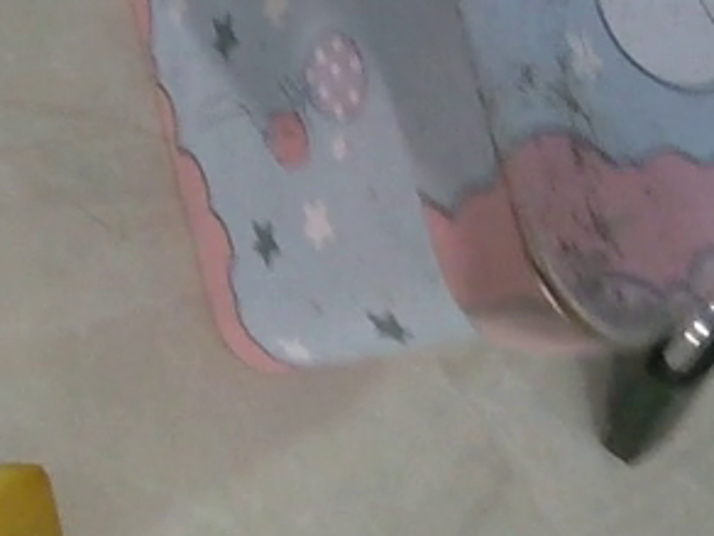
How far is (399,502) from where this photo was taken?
0.573 ft

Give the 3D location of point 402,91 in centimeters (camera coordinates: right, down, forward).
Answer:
(0.5, -2.0, 10.9)

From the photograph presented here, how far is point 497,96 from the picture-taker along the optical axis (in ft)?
0.32

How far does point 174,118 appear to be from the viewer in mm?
155

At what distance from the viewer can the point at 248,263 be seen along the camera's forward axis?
14.6 cm

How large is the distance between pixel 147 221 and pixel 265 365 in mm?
30

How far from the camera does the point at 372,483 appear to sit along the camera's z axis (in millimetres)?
172

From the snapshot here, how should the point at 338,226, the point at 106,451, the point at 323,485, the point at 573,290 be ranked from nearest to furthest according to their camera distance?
the point at 573,290 → the point at 338,226 → the point at 106,451 → the point at 323,485

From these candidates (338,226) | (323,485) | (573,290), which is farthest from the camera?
(323,485)

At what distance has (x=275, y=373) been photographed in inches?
6.45

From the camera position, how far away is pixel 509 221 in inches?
3.95

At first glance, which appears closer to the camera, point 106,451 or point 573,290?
point 573,290

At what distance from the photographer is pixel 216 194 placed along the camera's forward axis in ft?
0.49

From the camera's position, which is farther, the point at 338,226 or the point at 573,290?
the point at 338,226

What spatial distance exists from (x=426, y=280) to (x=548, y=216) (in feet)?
0.06

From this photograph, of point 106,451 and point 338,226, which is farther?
point 106,451

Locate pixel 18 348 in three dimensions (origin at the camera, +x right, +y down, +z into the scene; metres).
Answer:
(-0.048, 0.011, 0.140)

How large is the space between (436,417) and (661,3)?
0.299ft

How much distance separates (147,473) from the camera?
0.15 metres

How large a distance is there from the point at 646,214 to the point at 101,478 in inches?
3.41

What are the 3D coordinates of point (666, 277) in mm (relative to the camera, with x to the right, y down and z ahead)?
(36, 1, 111)

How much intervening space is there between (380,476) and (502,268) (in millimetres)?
80
